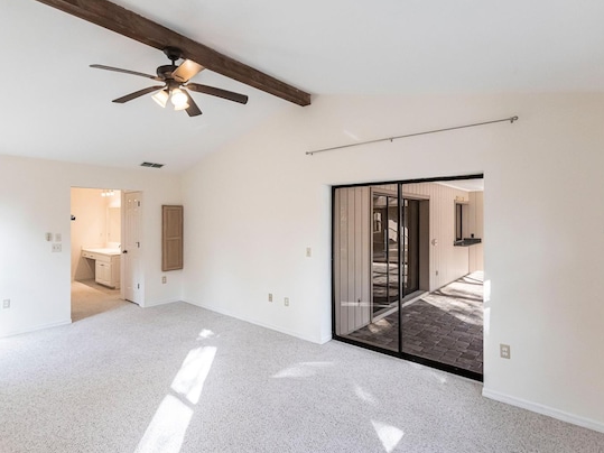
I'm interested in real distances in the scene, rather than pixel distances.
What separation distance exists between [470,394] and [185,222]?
5.14 metres

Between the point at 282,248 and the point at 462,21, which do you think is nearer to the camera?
the point at 462,21

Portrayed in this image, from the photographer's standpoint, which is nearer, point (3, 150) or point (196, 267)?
point (3, 150)

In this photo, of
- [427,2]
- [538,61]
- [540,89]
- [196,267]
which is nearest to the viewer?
[427,2]

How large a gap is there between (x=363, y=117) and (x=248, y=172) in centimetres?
200

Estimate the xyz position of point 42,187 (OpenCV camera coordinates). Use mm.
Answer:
(-3747, -554, 4696)

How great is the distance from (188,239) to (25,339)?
9.07ft

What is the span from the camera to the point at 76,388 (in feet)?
9.97

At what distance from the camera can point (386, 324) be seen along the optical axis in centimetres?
480

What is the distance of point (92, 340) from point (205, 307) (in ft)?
6.24

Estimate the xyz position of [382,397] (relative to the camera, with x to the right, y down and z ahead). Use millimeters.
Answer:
(706, 1512, 3014)

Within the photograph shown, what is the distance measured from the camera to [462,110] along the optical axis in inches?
130

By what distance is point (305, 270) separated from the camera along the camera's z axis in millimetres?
4462

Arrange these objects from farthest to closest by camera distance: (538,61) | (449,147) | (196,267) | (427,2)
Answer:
1. (196,267)
2. (449,147)
3. (538,61)
4. (427,2)

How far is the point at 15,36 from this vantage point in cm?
242

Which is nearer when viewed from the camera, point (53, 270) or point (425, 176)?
point (425, 176)

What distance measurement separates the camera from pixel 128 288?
20.8 feet

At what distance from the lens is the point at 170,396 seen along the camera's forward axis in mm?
2939

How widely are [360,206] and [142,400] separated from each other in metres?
3.31

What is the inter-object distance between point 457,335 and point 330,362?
1810 mm

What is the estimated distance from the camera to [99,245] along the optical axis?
8425 mm

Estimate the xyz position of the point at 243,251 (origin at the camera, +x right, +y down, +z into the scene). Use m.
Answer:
(-0.92, 0.40, 5.23)

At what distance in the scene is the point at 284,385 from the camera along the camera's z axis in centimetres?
321
